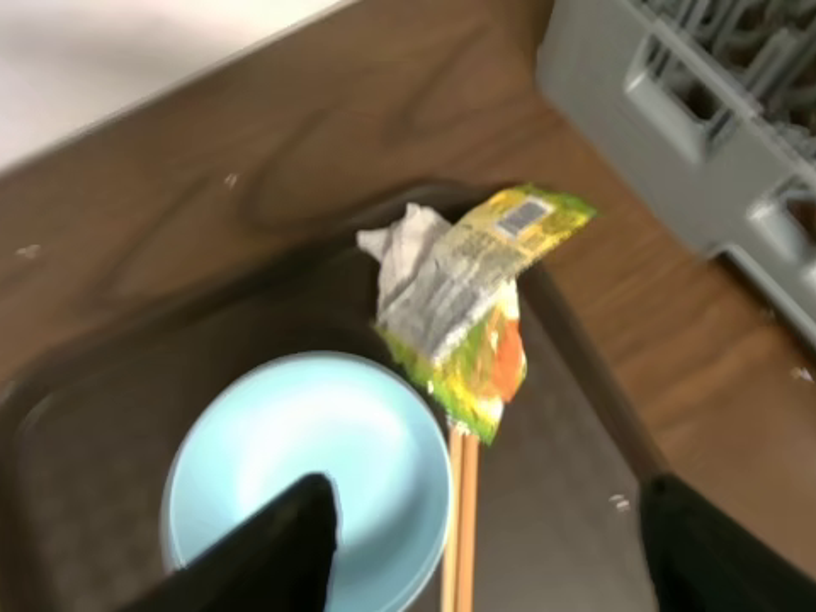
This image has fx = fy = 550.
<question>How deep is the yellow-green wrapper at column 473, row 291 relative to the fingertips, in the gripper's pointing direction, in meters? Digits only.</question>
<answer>0.170</answer>
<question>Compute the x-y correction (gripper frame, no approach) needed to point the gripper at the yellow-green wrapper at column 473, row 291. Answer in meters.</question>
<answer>0.009 to the left, 0.038 down</answer>
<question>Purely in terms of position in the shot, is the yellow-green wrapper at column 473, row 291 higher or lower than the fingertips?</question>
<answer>higher</answer>
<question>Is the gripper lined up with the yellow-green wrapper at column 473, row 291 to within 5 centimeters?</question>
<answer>yes</answer>
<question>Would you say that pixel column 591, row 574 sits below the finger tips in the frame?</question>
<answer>yes</answer>
